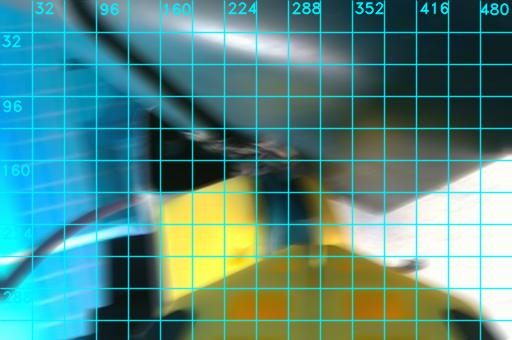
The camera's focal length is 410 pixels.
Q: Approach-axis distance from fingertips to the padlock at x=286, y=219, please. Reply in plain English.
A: The padlock at x=286, y=219 is 0.01 metres ahead.
